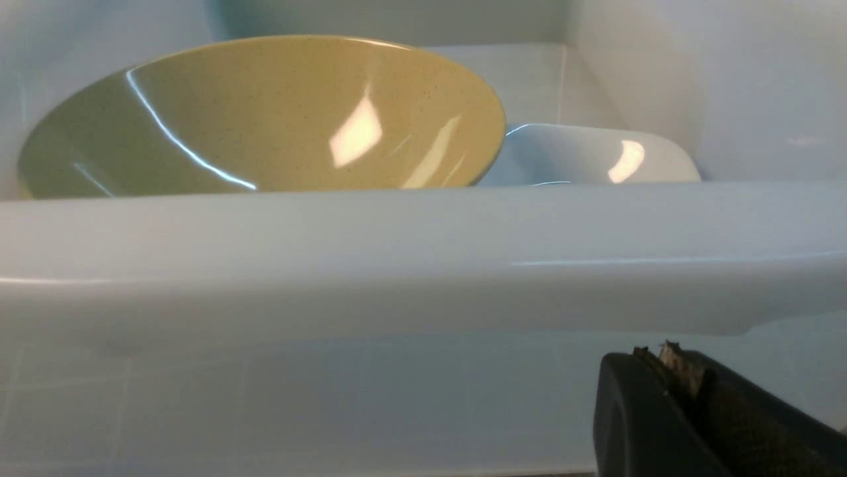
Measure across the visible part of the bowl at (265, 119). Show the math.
True size ≈ 21.7 cm
Edges: (39, 121), (502, 107)
Size in pixels = √((502 - 39)² + (121 - 107)²) = 463 px
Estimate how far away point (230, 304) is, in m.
0.12
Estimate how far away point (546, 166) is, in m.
0.38
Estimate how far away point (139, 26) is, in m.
0.40
